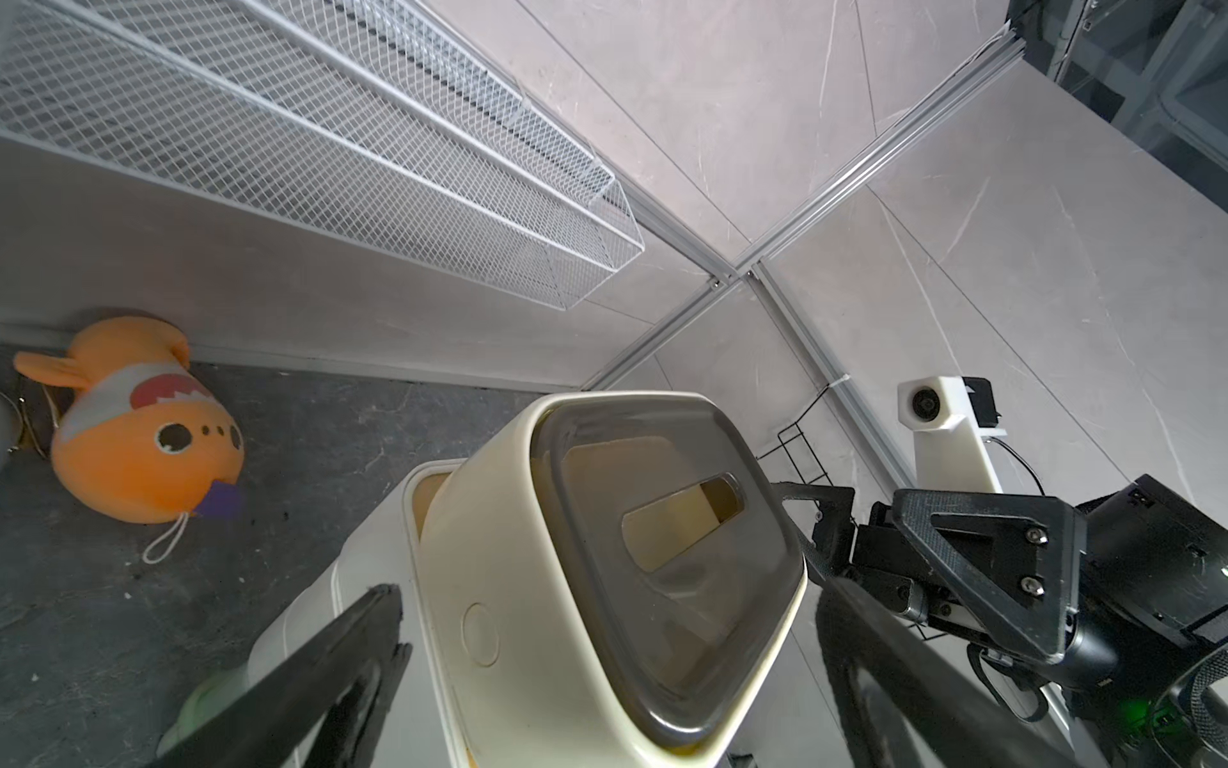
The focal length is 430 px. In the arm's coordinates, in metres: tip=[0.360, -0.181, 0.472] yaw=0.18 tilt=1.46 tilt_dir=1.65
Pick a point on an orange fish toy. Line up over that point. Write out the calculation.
Orange fish toy: pixel (141, 438)
Where the gripper would land: (518, 664)
Error right in the picture ~ -0.169 m
Error up in the picture ~ 0.190 m
Picture right, in the arm's axes = (cos(yaw), sin(yaw)) = (cos(0.18), sin(0.18)) = (0.984, 0.179)
Picture up, in the arm's axes = (-sin(yaw), cos(yaw)) = (-0.179, 0.984)
Move = error right * picture right + error up * picture up = -0.169 * (0.984, 0.179) + 0.190 * (-0.179, 0.984) = (-0.200, 0.157) m
New position = tip + move = (0.360, -0.181) + (-0.200, 0.157) = (0.160, -0.024) m
Length of the move = sqrt((-0.200)**2 + 0.157**2) = 0.254 m
Lined up before moving (within 0.02 m)? 0.254 >= 0.02, so no
